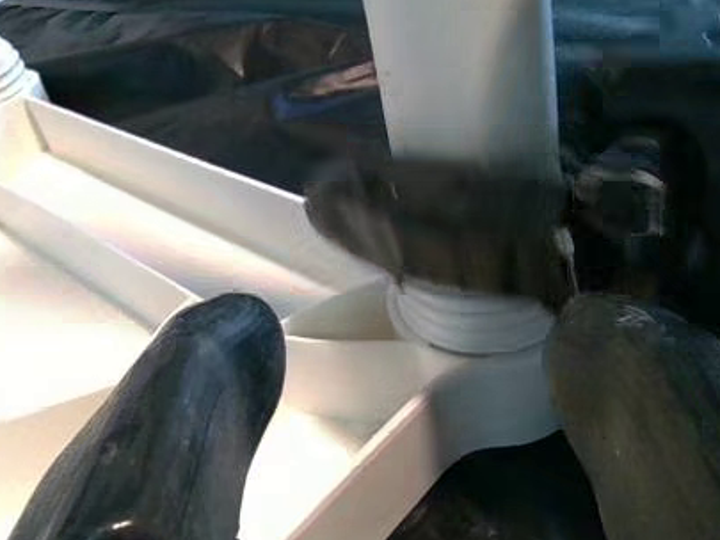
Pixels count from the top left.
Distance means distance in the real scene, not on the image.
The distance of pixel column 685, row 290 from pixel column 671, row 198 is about 1.7 cm.
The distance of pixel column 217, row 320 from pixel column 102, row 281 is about 16.0 cm.
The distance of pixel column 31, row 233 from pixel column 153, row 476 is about 22.8 cm.
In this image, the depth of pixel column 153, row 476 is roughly 6.2 cm.
